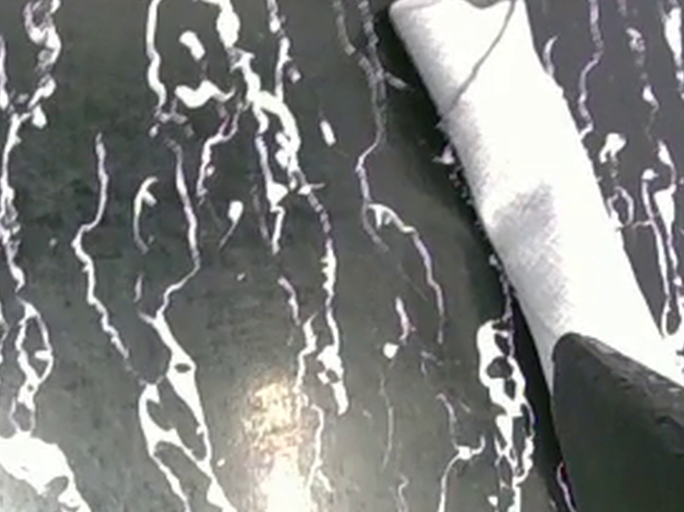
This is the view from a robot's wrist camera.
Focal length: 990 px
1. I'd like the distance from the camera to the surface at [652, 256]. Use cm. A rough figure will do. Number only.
53
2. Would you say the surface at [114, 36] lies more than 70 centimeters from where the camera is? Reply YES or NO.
NO
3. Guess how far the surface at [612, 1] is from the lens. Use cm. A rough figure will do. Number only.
55
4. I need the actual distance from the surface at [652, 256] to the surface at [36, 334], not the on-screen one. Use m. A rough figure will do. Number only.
0.33
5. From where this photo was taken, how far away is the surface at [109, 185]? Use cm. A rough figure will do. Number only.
36
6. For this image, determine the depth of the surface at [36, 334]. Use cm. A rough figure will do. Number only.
33
